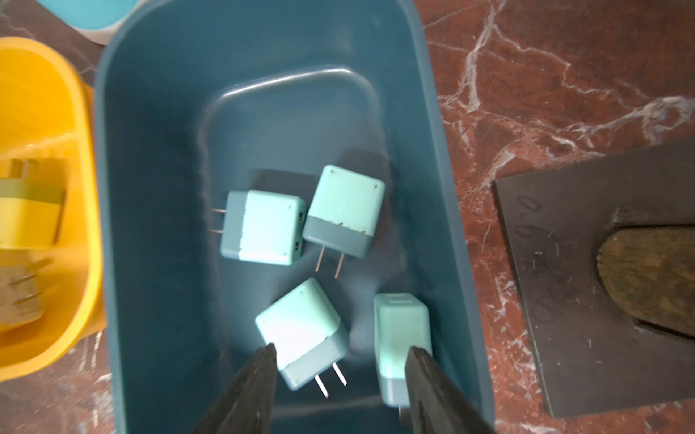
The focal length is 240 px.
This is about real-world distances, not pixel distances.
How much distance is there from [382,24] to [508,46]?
109 millimetres

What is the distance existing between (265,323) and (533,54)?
247 mm

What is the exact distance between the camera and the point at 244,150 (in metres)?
0.179

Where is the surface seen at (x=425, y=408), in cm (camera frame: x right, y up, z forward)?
(2.8, -5.7, 7.9)

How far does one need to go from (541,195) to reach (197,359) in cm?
24.3

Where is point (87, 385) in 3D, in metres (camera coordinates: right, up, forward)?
(-0.187, -0.116, 0.180)

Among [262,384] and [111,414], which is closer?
[262,384]

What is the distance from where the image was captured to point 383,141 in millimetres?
170

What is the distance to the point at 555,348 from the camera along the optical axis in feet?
0.506

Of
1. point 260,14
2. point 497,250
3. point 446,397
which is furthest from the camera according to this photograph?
point 497,250

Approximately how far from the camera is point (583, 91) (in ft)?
0.550

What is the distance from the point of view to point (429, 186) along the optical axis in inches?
4.66

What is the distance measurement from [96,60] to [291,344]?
26.3 centimetres

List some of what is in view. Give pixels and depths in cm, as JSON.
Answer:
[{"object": "blue bin", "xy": [150, 188], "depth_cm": 14.1}]

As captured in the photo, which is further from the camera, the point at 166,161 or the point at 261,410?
the point at 166,161

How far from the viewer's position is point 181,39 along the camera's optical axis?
0.457 feet

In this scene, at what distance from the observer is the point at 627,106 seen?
0.164m

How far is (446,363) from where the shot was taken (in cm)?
12.9
